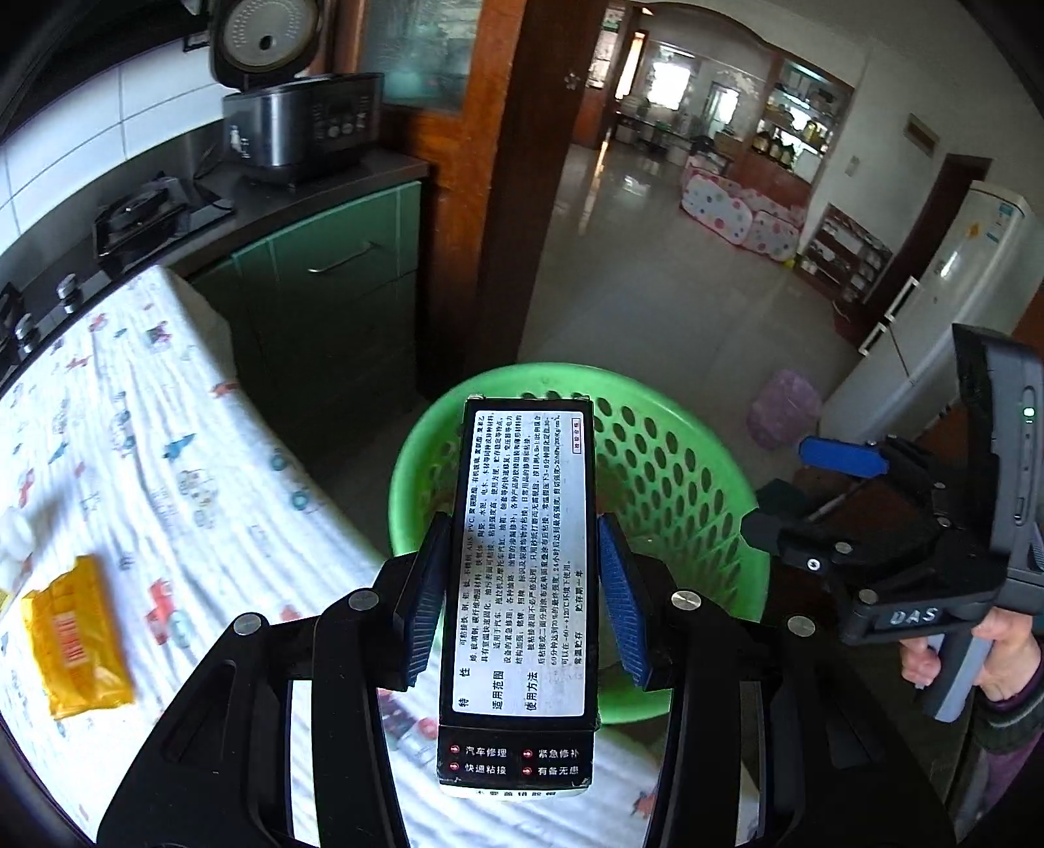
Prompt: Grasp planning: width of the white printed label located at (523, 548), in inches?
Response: Around 1.4 inches

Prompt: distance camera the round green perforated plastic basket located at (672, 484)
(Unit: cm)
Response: Around 35.3 centimeters

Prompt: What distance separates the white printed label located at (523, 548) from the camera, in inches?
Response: Around 4.4 inches

